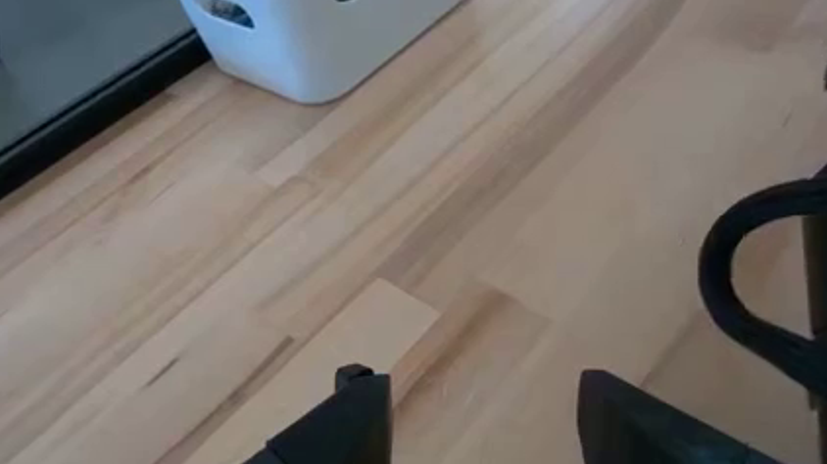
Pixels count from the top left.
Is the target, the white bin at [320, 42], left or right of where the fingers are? left
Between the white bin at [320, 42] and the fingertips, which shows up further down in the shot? the fingertips
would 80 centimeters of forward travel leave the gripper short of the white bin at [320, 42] no
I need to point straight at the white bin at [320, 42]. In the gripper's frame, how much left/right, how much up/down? 8.3 centimeters left; 6.8 centimeters up
